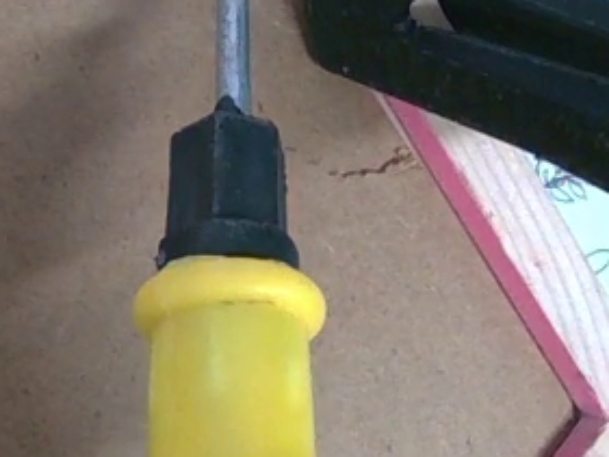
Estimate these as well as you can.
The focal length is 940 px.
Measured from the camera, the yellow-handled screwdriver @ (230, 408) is 3.2in away.
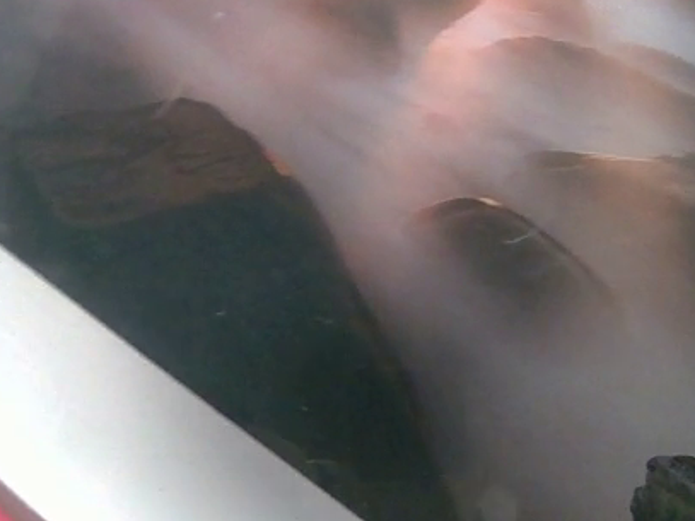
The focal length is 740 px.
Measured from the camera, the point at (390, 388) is 6.1in away.
